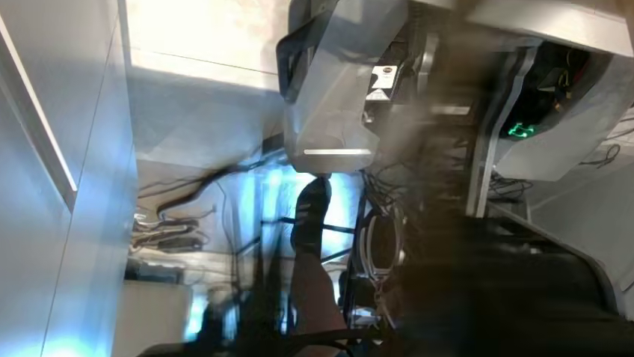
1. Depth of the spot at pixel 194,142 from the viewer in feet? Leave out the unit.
4.6
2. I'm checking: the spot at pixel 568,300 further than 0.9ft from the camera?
Yes
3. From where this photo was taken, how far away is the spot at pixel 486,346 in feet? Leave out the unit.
1.4
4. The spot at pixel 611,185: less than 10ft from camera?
Yes
